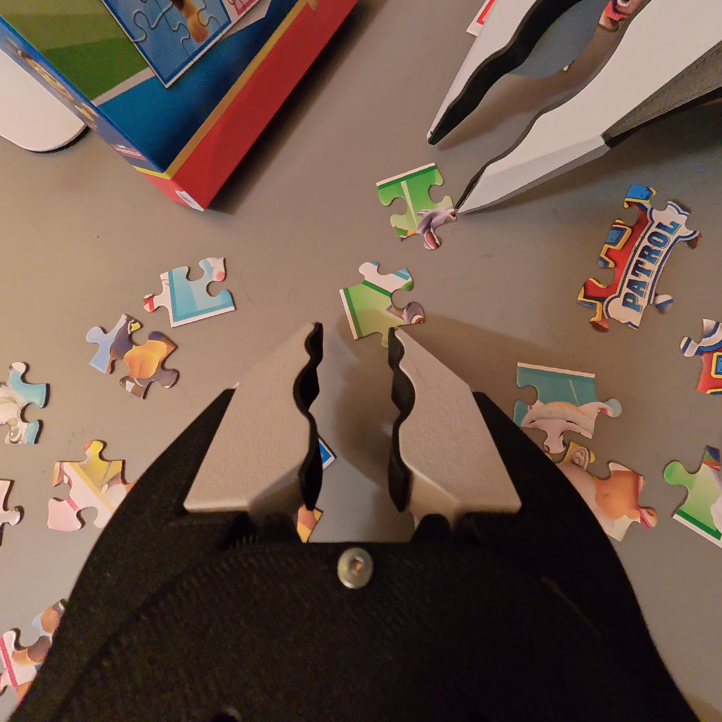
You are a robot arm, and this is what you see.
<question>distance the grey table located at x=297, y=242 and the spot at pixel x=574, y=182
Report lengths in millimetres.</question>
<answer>Estimated: 161 millimetres.</answer>
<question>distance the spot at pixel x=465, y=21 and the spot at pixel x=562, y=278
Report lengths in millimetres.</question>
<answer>Estimated: 178 millimetres.</answer>
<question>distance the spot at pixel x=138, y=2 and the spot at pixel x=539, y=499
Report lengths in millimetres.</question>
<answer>Estimated: 212 millimetres.</answer>
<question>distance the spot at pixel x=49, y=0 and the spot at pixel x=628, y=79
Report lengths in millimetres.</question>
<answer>Estimated: 195 millimetres.</answer>
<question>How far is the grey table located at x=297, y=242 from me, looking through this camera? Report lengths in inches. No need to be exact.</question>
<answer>The grey table located at x=297, y=242 sits about 7 inches away.</answer>
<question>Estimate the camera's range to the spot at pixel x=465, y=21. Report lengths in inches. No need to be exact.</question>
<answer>I'd say 8 inches.</answer>
